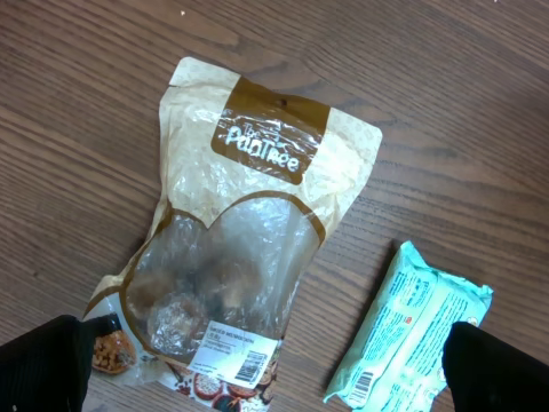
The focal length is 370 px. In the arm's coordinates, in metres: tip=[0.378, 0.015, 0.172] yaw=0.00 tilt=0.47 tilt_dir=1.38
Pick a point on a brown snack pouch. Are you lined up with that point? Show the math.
Brown snack pouch: pixel (269, 155)
Where the gripper would land: (241, 260)
Offset right in the picture ≈ 0.019 m
Offset up in the picture ≈ 0.070 m
Picture right, in the arm's axes = (cos(yaw), sin(yaw)) = (cos(0.00), sin(0.00)) = (1.000, 0.000)
Picture up, in the arm's axes = (-sin(yaw), cos(yaw)) = (0.000, 1.000)
Move = offset right × picture right + offset up × picture up = 0.019 × (1.000, 0.000) + 0.070 × (0.000, 1.000) = (0.019, 0.070) m
New position = tip + move = (0.378, 0.015) + (0.019, 0.070) = (0.397, 0.085) m
Distance to move = √(0.019² + 0.070²) = 0.073 m
Lined up (within 0.02 m)? 0.073 ≥ 0.02, so no
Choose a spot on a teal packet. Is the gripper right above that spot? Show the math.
Teal packet: pixel (389, 379)
Where the gripper would land: (241, 260)
Offset right in the picture ≈ 0.106 m
Offset up in the picture ≈ -0.087 m
Picture right, in the arm's axes = (cos(yaw), sin(yaw)) = (cos(0.00), sin(0.00)) = (1.000, 0.000)
Picture up, in the arm's axes = (-sin(yaw), cos(yaw)) = (0.000, 1.000)
Move = offset right × picture right + offset up × picture up = 0.106 × (1.000, 0.000) + (-0.087) × (0.000, 1.000) = (0.106, -0.087) m
New position = tip + move = (0.378, 0.015) + (0.106, -0.087) = (0.484, -0.072) m
Distance to move = √(0.106² + (-0.087)²) = 0.137 m
Lined up (within 0.02 m)? 0.137 ≥ 0.02, so no
